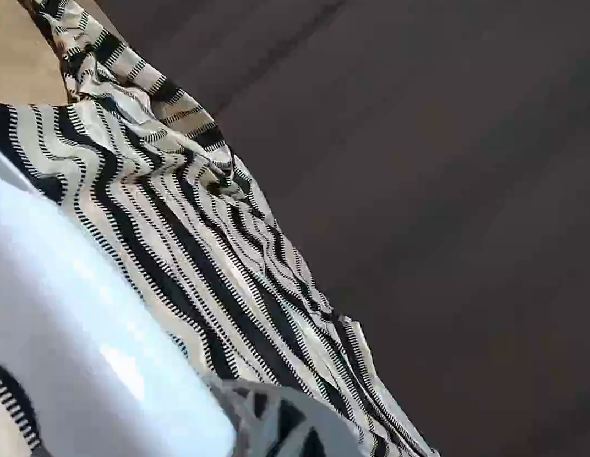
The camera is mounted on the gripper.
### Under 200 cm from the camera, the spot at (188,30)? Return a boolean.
True

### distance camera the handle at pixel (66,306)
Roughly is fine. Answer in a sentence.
The handle at pixel (66,306) sits about 9 cm away.

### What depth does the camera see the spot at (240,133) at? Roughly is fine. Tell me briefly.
108 cm or so.

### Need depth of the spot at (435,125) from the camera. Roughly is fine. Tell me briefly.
Somewhere near 103 cm.

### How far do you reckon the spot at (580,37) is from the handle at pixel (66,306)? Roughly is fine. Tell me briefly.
Around 111 cm, point to point.

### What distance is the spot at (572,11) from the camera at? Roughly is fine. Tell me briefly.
About 97 cm from the camera.

